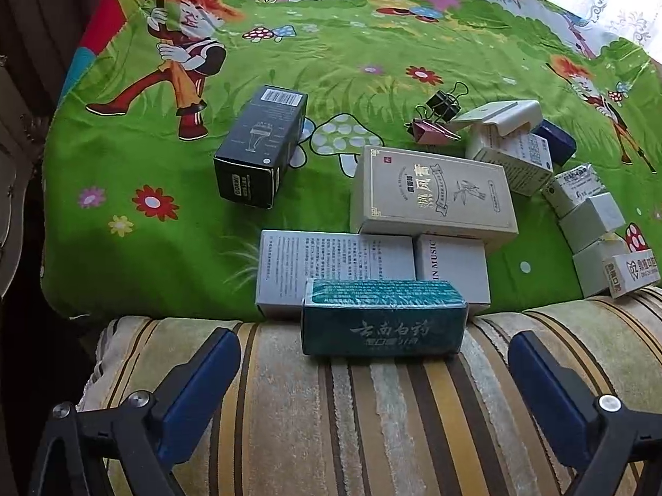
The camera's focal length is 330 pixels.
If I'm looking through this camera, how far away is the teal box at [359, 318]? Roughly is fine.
Roughly 13 centimetres
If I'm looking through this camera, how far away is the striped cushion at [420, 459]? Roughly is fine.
Roughly 10 centimetres
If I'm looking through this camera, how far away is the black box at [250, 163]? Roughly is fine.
Roughly 18 centimetres
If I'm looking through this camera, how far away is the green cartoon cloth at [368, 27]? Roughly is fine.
Roughly 36 centimetres
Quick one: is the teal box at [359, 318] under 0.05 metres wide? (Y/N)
Y
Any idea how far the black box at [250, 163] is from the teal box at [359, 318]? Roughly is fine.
Roughly 11 centimetres
